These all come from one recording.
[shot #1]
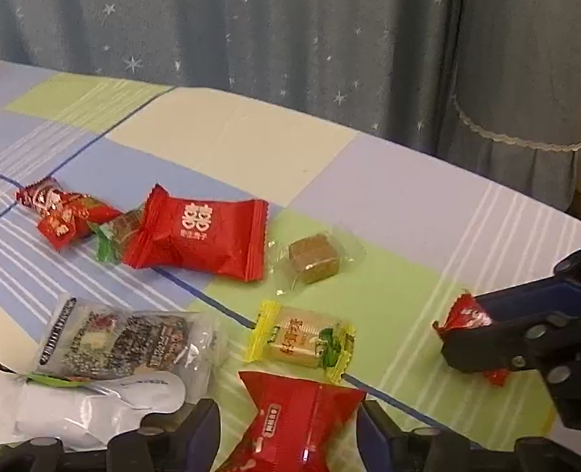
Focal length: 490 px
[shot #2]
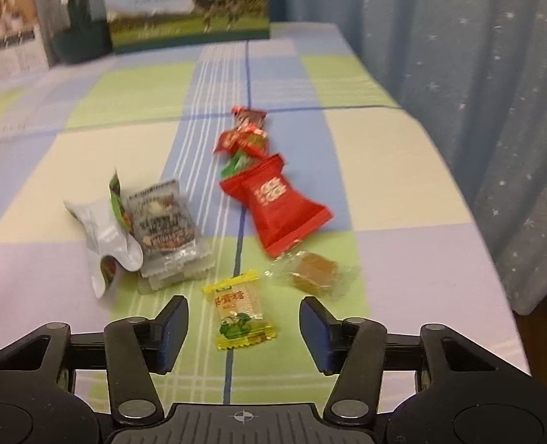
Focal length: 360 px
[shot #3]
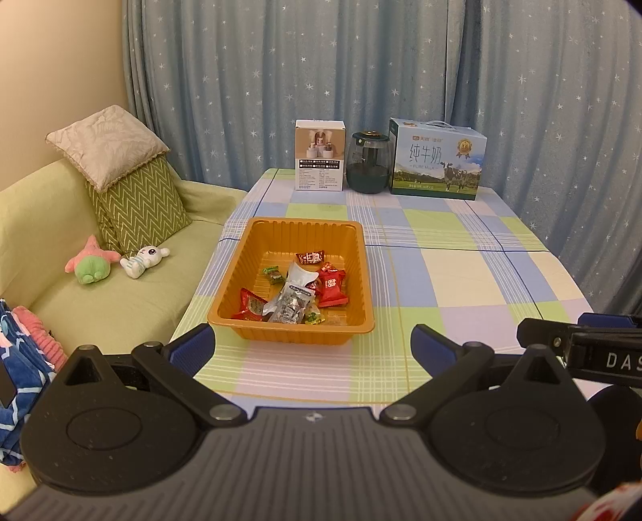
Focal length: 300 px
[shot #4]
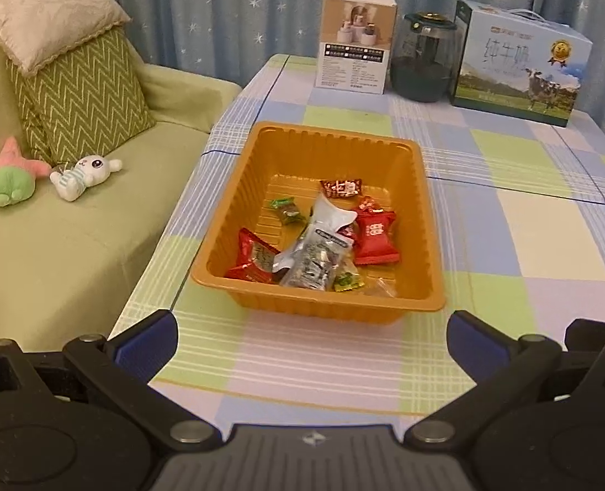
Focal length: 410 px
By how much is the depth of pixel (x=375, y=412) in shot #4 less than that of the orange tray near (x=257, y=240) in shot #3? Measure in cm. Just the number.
24.1
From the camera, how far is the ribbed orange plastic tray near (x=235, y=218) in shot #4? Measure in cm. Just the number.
41.3
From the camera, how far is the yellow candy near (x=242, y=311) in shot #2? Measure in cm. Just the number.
18.9
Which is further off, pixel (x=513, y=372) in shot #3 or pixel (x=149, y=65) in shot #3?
pixel (x=149, y=65) in shot #3
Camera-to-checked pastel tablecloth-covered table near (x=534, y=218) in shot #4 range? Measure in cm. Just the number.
51.3
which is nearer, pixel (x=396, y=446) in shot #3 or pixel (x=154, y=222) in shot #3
pixel (x=396, y=446) in shot #3
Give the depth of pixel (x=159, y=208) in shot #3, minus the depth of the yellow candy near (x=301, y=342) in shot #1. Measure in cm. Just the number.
97.4
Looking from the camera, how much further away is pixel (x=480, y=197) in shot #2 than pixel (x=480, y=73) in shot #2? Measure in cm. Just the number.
30.3
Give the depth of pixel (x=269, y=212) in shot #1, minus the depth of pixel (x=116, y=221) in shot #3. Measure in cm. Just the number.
-74.9
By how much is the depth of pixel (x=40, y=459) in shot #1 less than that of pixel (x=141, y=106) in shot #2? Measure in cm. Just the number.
31.2
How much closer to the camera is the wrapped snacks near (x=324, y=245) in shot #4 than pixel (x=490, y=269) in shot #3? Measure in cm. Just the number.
14.9
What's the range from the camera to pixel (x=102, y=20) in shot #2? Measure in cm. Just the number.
51.8
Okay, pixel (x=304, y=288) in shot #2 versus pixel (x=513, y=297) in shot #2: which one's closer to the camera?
pixel (x=304, y=288) in shot #2
